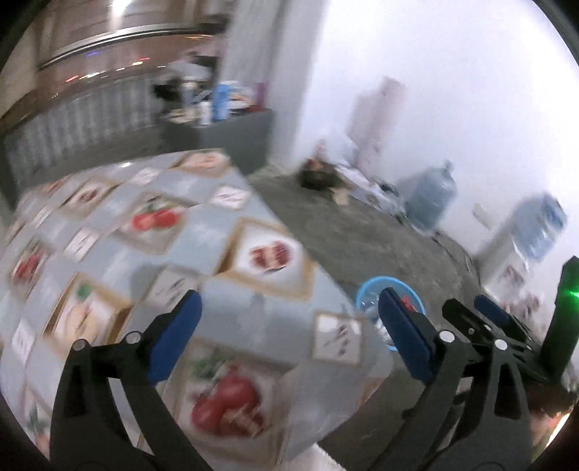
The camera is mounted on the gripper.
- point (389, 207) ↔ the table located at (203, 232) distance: 123 cm
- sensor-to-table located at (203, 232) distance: 32 cm
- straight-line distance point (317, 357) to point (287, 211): 97 cm
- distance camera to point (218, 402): 16 cm
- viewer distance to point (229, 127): 95 cm
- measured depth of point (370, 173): 145 cm
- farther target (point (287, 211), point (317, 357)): point (287, 211)
